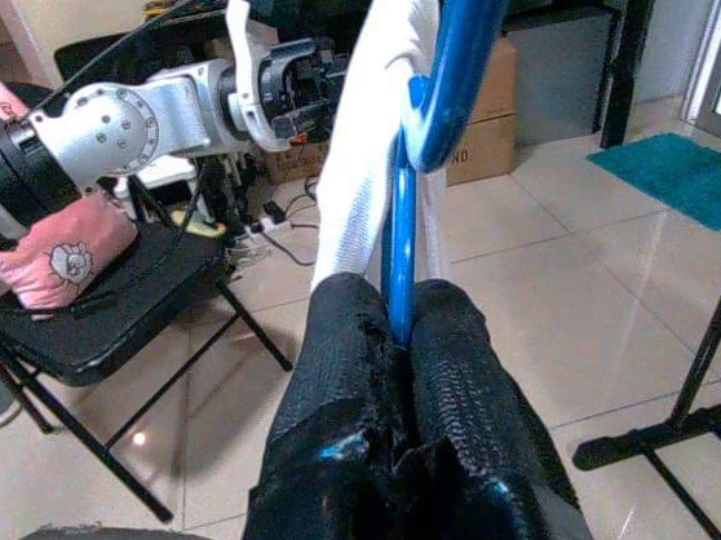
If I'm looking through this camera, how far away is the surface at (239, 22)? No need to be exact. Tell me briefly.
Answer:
Depth: 29 cm.
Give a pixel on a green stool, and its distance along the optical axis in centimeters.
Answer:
I don't see the green stool anywhere in the frame.
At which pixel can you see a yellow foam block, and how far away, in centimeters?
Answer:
I can't tell, because I don't see any yellow foam block.
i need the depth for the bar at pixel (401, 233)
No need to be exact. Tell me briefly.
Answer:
It's 9 cm away.
